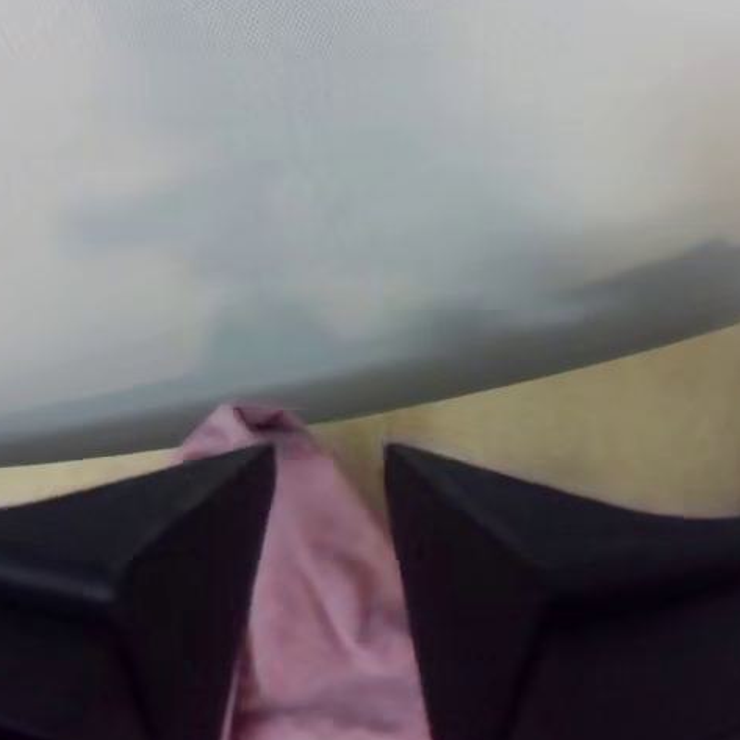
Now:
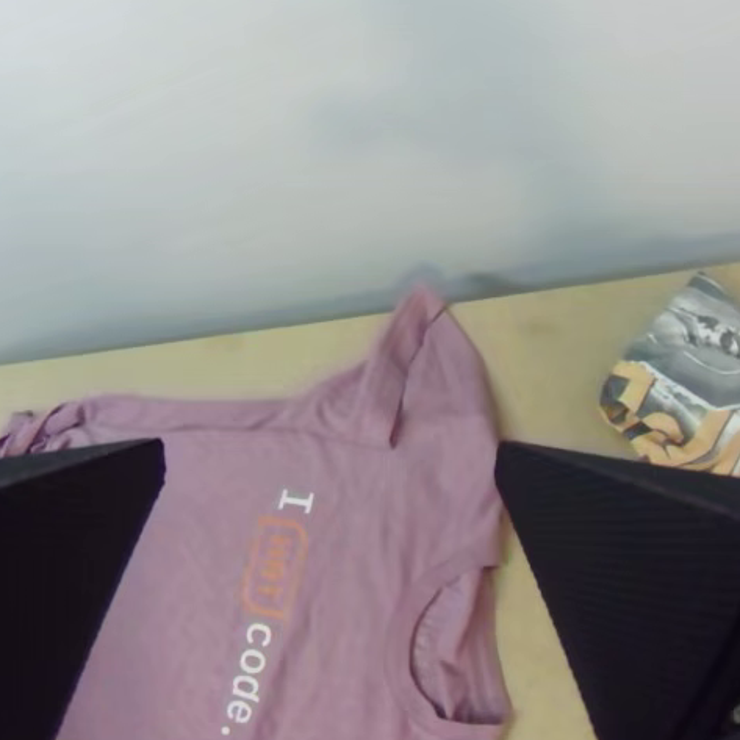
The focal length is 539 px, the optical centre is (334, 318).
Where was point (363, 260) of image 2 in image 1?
[133, 327]
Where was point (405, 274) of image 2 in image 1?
[232, 349]
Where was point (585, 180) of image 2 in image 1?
[639, 128]
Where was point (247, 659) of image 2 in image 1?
out of view
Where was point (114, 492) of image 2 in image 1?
on the gripper
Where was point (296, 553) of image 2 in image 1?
out of view
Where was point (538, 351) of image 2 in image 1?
hidden
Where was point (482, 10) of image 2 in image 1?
out of view
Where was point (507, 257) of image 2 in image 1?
[453, 298]
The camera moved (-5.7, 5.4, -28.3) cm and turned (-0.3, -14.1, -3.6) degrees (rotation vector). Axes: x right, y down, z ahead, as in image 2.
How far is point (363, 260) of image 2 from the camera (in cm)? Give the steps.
Match in image 1: (133, 327)
Lens distortion: too large to triangulate
Depth by eye ≈ 51.1 cm
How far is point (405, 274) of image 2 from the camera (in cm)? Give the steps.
Match in image 1: (232, 349)
Lens distortion: small
Without the rotation = (232, 349) rotated by (0.3, 14.1, 3.6) degrees = (364, 343)
Disparity in y = 343 - 274 = 69 px
Pixels from centre = 343 - 318 = 25 px
Depth = (focal length × move down - pixels from centre × move ahead) / disparity = (539 × 5.4 - 25 × (-28.3)) / 69 = (2910.6 - (-707.5)) / 69 = 3618.1 / 69 = 52.4 cm
